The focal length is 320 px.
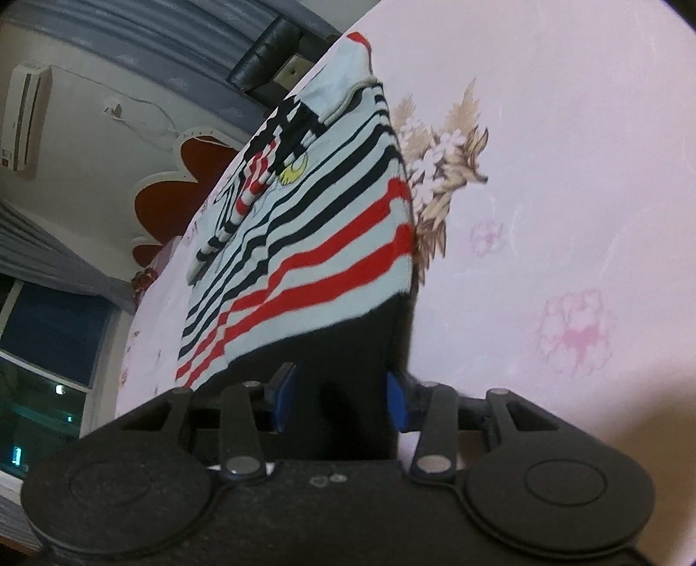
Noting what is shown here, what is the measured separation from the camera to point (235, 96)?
1.430m

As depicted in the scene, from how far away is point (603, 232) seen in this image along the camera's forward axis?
0.092 m

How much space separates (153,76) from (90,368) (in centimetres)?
196.0

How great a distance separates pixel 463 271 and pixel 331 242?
0.107m

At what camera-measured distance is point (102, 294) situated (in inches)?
78.48

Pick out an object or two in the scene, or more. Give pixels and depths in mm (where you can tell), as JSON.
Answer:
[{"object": "red flower-shaped ceiling decoration", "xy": [183, 196], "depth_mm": 1918}, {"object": "air conditioner", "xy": [26, 118]}, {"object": "small yellow badge", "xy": [294, 172], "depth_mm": 341}]

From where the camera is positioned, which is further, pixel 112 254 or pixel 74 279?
pixel 112 254

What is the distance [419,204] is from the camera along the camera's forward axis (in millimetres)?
176

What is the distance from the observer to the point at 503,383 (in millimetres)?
108

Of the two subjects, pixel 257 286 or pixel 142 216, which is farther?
pixel 142 216

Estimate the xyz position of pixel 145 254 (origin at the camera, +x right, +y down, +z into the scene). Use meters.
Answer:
(-1.558, -0.336, 2.238)

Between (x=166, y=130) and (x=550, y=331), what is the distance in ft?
7.028

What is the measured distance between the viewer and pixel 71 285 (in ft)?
5.926

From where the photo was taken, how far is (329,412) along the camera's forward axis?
14.6 cm

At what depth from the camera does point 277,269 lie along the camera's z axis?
0.269 metres

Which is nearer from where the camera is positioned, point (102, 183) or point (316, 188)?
point (316, 188)

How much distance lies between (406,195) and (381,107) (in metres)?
0.121

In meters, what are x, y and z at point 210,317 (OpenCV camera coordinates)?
(-0.163, 0.025, 0.384)
